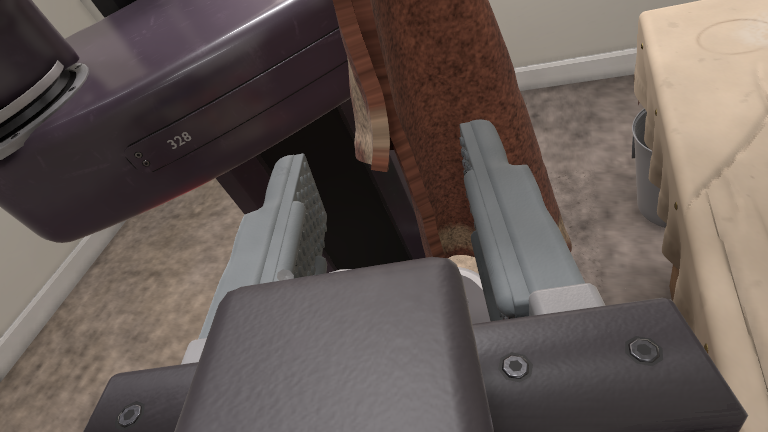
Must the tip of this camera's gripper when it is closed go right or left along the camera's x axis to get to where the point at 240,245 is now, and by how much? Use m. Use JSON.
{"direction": "left", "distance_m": 0.039}

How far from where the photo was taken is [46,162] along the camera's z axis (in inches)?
10.74

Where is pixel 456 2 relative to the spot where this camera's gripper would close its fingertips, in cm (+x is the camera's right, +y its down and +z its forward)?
(3.0, -7.8, 4.0)

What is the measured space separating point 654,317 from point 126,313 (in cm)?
196.4

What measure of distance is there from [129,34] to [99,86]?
90 mm

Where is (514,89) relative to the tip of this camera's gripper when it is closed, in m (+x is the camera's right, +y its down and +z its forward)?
(0.066, -0.051, 0.080)

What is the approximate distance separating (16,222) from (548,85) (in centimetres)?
213.4

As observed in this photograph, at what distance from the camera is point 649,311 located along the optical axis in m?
0.069

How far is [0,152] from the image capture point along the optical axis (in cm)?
26.3

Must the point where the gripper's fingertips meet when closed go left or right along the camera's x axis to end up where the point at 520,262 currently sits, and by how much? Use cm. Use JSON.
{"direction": "right", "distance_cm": 2.6}

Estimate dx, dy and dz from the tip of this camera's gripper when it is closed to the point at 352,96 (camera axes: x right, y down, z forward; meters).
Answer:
(-0.015, -0.036, 0.036)

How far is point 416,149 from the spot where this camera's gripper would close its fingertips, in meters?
0.094

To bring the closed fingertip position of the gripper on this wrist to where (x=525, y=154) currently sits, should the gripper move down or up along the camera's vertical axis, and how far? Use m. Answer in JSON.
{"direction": "up", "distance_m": 0.020}

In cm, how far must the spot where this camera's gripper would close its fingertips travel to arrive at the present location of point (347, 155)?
49.8

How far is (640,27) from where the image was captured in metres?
0.688

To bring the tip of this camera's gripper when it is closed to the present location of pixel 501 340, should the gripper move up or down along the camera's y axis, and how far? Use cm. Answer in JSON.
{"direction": "down", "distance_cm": 3.4}

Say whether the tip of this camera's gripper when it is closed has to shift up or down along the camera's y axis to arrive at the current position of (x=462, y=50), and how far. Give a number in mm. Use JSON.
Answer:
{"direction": "up", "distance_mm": 62}

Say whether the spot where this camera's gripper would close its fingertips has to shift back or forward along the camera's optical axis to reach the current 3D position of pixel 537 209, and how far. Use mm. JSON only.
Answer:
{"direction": "back", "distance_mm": 51}

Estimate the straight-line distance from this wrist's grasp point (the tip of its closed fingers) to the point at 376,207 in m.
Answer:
0.567

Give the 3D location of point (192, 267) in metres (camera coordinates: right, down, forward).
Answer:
(-0.741, 0.199, 1.772)
